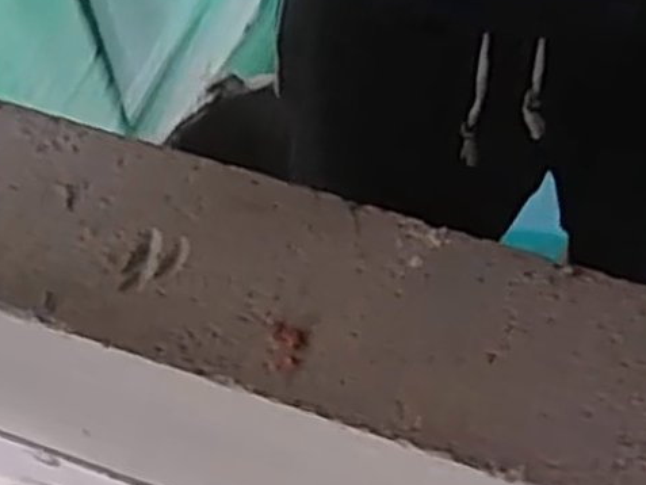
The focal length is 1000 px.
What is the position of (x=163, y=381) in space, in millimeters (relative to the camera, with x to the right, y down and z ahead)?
(-67, 58, 418)

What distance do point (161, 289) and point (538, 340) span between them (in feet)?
0.511

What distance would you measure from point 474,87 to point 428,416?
0.329 m

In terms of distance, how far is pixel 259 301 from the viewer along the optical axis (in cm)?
41.2

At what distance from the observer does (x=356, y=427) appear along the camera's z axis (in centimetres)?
38.1

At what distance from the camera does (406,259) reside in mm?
418

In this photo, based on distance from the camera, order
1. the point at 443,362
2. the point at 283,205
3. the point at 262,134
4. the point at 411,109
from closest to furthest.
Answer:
the point at 443,362 < the point at 283,205 < the point at 411,109 < the point at 262,134

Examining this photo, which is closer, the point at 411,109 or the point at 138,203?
the point at 138,203

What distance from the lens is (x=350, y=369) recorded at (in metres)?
0.393

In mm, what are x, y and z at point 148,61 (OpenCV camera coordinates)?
(-384, -395, 2241)

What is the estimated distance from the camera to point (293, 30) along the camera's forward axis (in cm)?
71.3

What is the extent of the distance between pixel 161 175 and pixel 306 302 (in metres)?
0.092

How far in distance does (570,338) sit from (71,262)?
8.25 inches

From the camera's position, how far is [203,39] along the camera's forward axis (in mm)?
2393

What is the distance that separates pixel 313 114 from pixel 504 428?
420 millimetres

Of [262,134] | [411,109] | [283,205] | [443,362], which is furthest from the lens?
[262,134]

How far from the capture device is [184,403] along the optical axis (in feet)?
1.410

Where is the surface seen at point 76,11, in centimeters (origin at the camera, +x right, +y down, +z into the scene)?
(-42.6, -39.7, 176.8)

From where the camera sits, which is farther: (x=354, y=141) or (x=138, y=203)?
(x=354, y=141)

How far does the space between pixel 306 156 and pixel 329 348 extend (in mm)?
411

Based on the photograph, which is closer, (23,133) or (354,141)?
(23,133)

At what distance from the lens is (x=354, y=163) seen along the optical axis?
779 mm

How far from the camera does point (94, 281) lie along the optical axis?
1.380 ft
